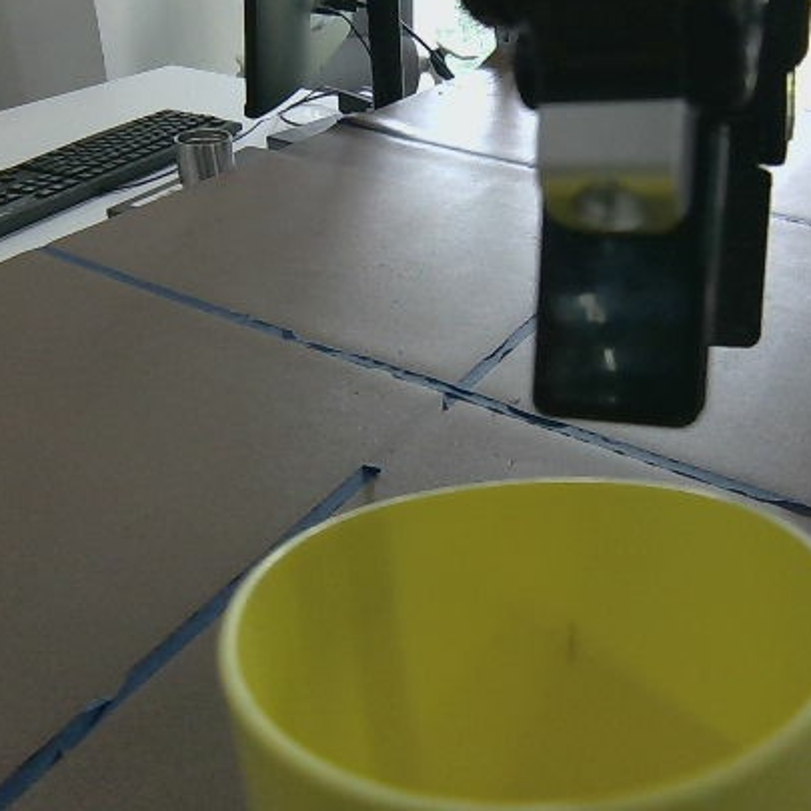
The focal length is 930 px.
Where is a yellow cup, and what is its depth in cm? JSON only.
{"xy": [533, 653], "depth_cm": 13.4}
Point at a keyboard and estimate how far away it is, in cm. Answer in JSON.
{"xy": [61, 173], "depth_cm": 111.3}
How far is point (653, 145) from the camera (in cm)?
13.0
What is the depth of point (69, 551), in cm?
45.1
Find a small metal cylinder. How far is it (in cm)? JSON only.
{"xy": [205, 155], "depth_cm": 92.7}
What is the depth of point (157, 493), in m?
0.49
